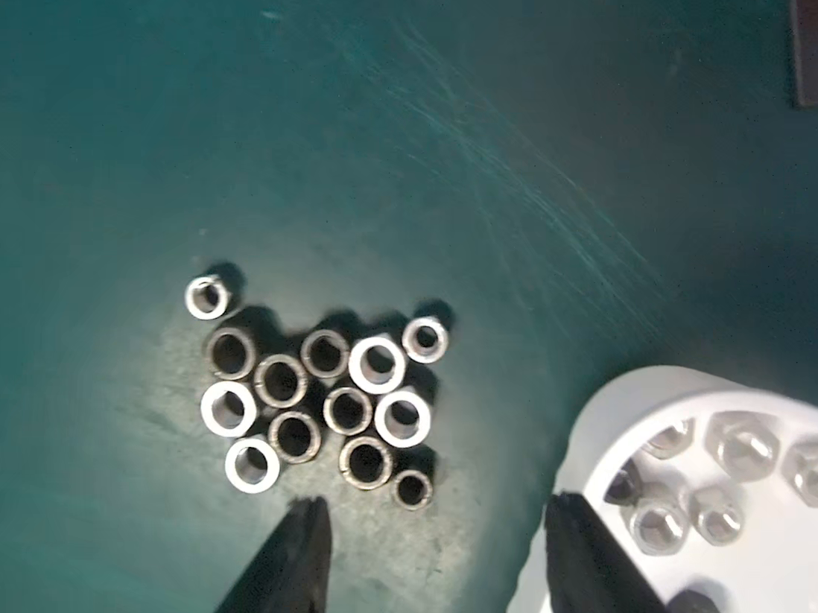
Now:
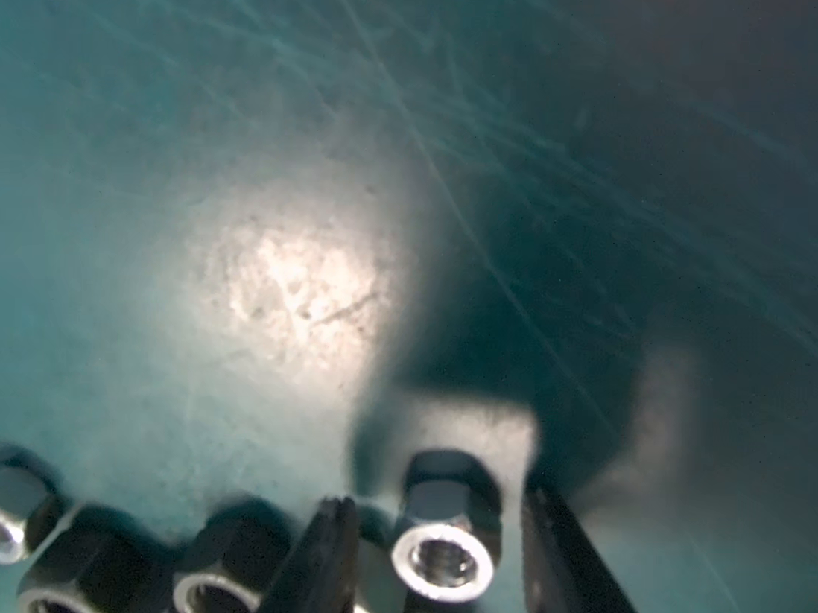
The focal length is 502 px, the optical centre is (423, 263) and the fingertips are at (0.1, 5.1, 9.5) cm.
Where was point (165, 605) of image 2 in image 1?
[294, 349]
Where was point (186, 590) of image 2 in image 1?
[311, 340]
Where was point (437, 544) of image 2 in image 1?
[424, 329]
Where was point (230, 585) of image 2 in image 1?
[336, 338]
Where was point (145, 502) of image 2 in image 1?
[287, 309]
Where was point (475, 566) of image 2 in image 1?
[439, 342]
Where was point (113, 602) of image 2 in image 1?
[260, 349]
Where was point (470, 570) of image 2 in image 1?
[437, 344]
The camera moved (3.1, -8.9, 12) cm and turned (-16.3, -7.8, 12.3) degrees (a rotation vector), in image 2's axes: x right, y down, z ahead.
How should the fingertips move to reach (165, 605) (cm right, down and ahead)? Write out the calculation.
In image 1: (294, 349)
Lens distortion: small
Without the rotation = (294, 349) rotated by (16.3, 7.8, -12.3) degrees = (371, 223)
Parallax in y = 223 - 605 = -382 px
Pixels from centre = 223 - 263 = -40 px
Depth = (focal length × move down - pixels from centre × move ahead) / parallax = (502 × (-8.9) - (-40) × 12) / (-382) = (-4467.8 - (-480)) / (-382) = -3987.8 / (-382) = 10.4 cm
Right of the camera ≈ -5.4 cm
Down from the camera ≈ 6.6 cm
From the fingertips = (right, down, depth) - fingertips = (-5.4, 6.6, 10.4) - (0.1, 5.1, 9.5) = (-5.5, 1.5, 0.9) cm
Would closing now pinch that exact spot? no
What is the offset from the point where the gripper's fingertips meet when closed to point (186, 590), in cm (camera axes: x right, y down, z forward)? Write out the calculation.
In image 1: (311, 340)
Lens distortion: small
Without the rotation = (311, 340) rotated by (16.3, 7.8, -12.3) degrees = (385, 211)
Parallax in y = 211 - 590 = -379 px
Pixels from centre = 211 - 263 = -52 px
Depth = (focal length × move down - pixels from centre × move ahead) / parallax = (502 × (-8.9) - (-52) × 12) / (-379) = (-4467.8 - (-624)) / (-379) = -3843.8 / (-379) = 10.1 cm
Right of the camera ≈ -4.8 cm
Down from the camera ≈ 6.1 cm
From the fingertips = (right, down, depth) - fingertips = (-4.8, 6.1, 10.1) - (0.1, 5.1, 9.5) = (-4.9, 1.0, 0.6) cm
Would closing now pinch that exact spot? maybe
